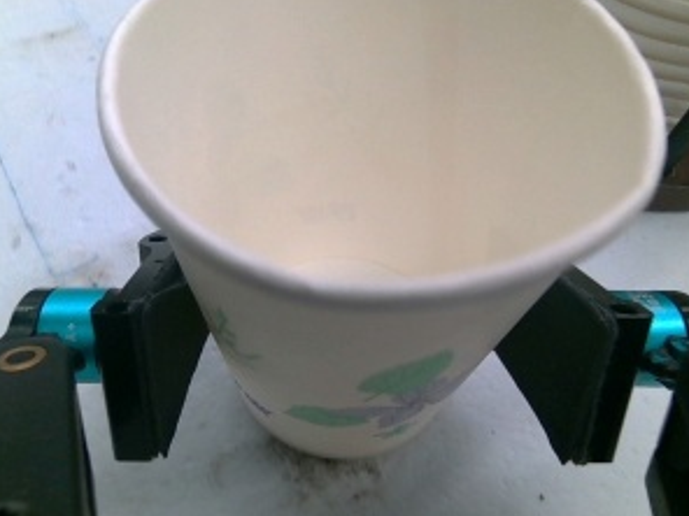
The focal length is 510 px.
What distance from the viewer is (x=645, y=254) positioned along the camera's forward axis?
15.3 cm

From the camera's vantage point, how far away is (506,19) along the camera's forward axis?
73mm

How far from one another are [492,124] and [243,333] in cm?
5.1

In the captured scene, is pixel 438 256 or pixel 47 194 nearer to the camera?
pixel 438 256

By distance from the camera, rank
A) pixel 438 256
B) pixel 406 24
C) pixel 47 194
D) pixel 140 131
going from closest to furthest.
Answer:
pixel 140 131, pixel 406 24, pixel 438 256, pixel 47 194

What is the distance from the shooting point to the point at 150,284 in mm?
74

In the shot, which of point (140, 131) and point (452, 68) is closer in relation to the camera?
point (140, 131)

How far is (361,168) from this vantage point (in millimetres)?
99

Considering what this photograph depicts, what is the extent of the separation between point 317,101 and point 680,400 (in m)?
0.068

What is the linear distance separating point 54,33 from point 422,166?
20.3 centimetres

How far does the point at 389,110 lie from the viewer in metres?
0.090

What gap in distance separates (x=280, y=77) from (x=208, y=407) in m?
0.077

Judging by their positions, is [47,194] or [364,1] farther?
[47,194]

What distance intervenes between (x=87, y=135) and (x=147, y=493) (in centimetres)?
12.7

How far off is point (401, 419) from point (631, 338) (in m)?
0.033

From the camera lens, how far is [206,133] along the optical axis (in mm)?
77

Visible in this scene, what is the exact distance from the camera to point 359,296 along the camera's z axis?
0.136 feet

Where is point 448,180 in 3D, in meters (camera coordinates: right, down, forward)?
(0.018, -0.014, 0.092)

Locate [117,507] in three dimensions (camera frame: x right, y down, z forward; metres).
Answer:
(-0.048, 0.053, 0.103)

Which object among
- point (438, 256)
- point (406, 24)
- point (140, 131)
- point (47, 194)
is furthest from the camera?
point (47, 194)

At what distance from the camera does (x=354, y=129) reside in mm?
93

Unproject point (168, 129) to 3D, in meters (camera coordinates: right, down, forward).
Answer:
(-0.024, -0.018, 0.068)

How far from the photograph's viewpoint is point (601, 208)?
0.056 metres
